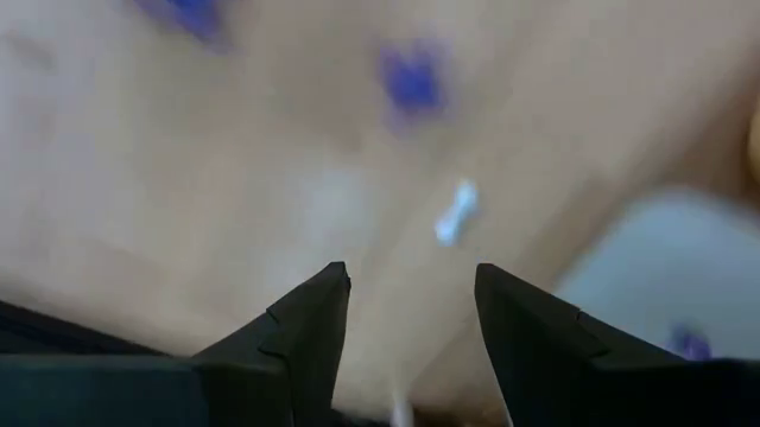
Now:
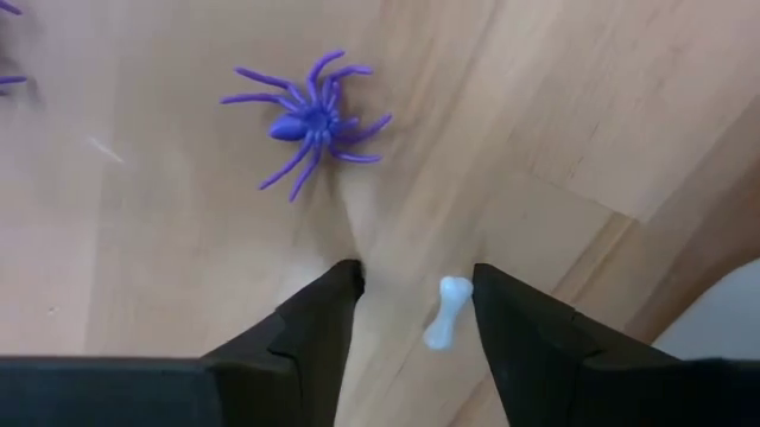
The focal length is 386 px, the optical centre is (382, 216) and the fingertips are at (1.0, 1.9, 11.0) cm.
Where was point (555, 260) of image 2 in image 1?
[543, 203]
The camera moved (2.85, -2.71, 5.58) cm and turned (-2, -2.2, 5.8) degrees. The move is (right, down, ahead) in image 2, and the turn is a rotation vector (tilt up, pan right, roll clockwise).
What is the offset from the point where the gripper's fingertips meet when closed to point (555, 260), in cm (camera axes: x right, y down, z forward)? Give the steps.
In image 1: (543, 203)
Lens distortion: small
With the camera's turn undone = (543, 203) rotated by (2, 2.2, -5.8) degrees = (558, 172)
Parallax in y = 172 - 260 = -88 px
Pixels from centre = 172 - 216 = -44 px
Depth = (focal length × move down - pixels from centre × move ahead) / parallax = (386 × (-2.71) - (-44) × 5.58) / (-88) = (-1046.06 - (-245.52)) / (-88) = -800.54 / (-88) = 9.1 cm
Right of the camera = (x - centre x) × depth / focal length = (555 - 382) × 9.1 / 386 = 4.1 cm
Down from the camera = (y - centre y) × depth / focal length = (260 - 216) × 9.1 / 386 = 1.0 cm
Offset = (right, down, depth) - fingertips = (4.1, 1.0, 9.1) - (1.0, 1.9, 11.0) = (3.1, -0.9, -1.9) cm
Between the fingers? maybe
